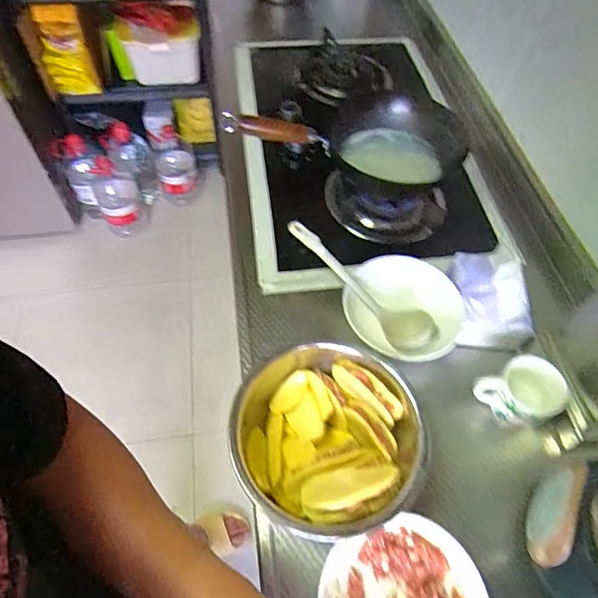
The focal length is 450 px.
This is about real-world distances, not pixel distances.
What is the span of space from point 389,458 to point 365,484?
7.0cm

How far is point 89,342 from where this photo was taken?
5.668 feet

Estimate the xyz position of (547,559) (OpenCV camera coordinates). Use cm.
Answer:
(26.8, 28.1, 48.6)

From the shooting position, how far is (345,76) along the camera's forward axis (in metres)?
1.05

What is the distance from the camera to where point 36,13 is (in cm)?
137.7

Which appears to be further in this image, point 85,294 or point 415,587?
point 85,294

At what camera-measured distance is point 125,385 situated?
5.551 ft

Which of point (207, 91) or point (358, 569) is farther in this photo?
point (207, 91)

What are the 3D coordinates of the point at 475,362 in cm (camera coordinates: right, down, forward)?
(27.9, 10.1, 71.3)

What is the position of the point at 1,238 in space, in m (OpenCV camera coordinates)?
(-1.181, -0.239, 1.789)

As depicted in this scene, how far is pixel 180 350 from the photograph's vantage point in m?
1.72

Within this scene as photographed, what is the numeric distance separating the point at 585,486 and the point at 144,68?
1731 millimetres

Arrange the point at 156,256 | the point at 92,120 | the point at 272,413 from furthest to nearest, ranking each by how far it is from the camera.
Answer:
the point at 156,256 > the point at 92,120 > the point at 272,413

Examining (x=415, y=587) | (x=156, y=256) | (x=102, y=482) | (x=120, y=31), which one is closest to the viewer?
(x=102, y=482)

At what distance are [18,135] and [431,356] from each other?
1.57 meters

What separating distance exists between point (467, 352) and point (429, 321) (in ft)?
0.33

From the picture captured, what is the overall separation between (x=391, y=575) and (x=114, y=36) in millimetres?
1699

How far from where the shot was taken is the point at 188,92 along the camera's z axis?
5.559 feet

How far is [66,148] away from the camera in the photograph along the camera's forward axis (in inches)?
63.55

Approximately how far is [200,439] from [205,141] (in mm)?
1177

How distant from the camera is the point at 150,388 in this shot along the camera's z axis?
66.57 inches

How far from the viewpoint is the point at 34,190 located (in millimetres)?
1701

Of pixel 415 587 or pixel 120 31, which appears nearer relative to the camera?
pixel 415 587
